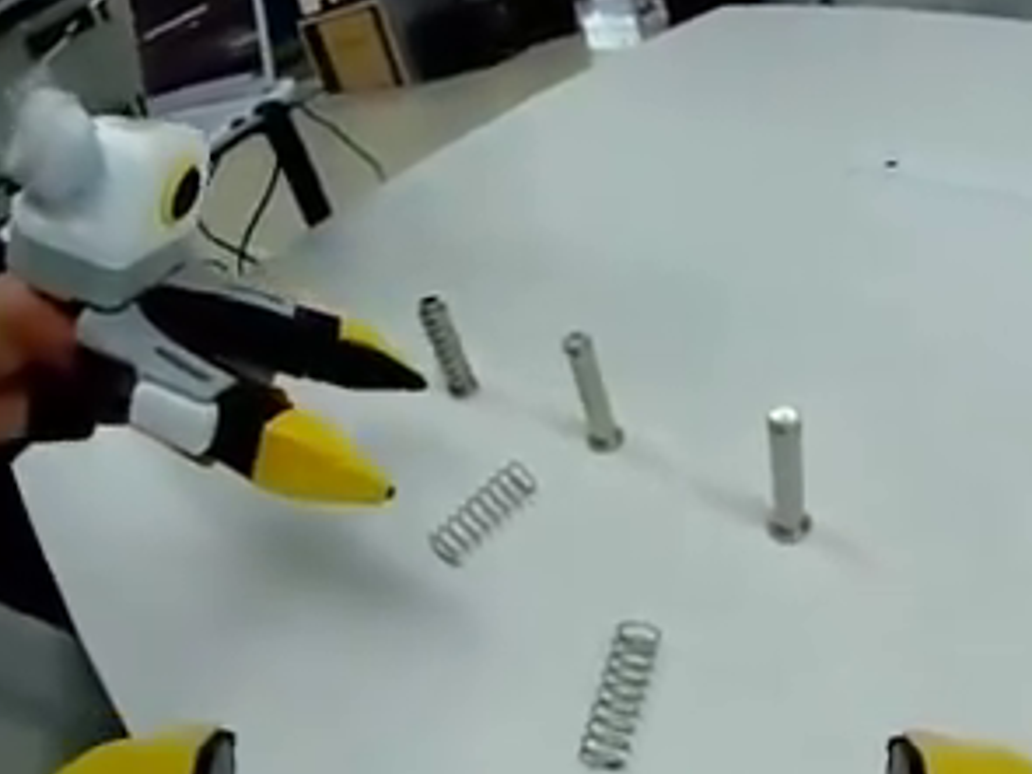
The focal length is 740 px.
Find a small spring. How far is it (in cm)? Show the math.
Pixel: (498, 499)
Endpoints: (438, 554), (528, 471)
Apparent size = sqrt((528 - 438)**2 + (554 - 471)**2) = 122 px
True size ~ 5.7 cm
Depth = focal length * true size / apparent size = 740 * 5.7 / 122 = 34.6 cm
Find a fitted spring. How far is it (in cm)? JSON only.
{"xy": [631, 663], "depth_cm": 25.1}
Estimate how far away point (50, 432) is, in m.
0.27
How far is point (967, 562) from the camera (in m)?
0.24
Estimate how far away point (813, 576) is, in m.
0.26
